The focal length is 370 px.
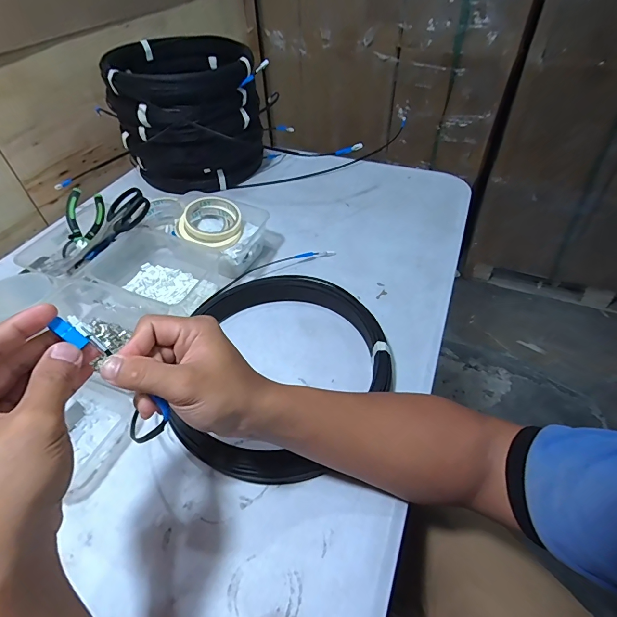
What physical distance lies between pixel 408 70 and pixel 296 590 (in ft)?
4.410

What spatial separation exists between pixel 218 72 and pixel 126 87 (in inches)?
6.19

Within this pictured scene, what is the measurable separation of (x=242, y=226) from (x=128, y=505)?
427 mm

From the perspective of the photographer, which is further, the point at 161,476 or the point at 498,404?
the point at 498,404

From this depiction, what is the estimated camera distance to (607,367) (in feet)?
4.046

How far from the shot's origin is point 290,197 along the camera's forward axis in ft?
2.524

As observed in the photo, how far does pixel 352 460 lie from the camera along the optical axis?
12.93 inches

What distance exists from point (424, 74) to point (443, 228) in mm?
757

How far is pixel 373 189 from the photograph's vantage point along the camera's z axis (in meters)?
0.747

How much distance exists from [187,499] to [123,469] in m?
0.084

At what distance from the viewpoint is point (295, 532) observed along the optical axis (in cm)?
36.0

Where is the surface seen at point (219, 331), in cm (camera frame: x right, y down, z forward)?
(-7.1, 1.8, 29.7)

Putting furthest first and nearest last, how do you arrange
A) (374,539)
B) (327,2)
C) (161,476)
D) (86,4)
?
(327,2), (86,4), (161,476), (374,539)

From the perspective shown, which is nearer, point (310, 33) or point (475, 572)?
point (475, 572)

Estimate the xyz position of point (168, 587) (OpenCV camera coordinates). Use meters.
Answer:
(-0.127, 0.254, 0.337)

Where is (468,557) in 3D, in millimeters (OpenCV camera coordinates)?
(190, 296, 440)

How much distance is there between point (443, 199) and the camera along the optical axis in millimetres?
718

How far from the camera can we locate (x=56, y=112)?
2.601 feet

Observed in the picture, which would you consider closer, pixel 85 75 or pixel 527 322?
pixel 85 75

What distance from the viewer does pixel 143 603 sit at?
1.080 feet

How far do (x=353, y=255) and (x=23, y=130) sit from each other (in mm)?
712

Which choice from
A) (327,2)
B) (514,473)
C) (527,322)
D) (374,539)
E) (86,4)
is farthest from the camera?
(527,322)

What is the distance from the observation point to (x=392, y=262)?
616 mm
